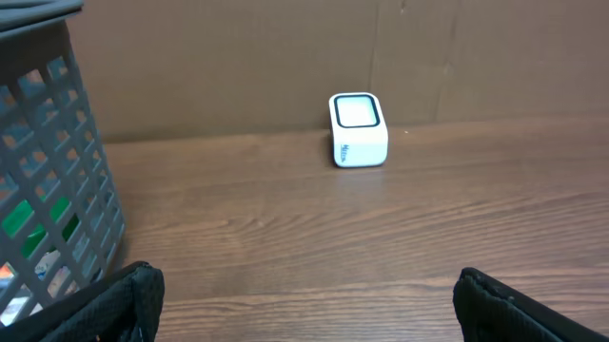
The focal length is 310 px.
Query: What distance is the grey basket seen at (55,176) from the robot's fingertips? Roughly is fine. Tell me briefly.
Result: Close to 26 cm.
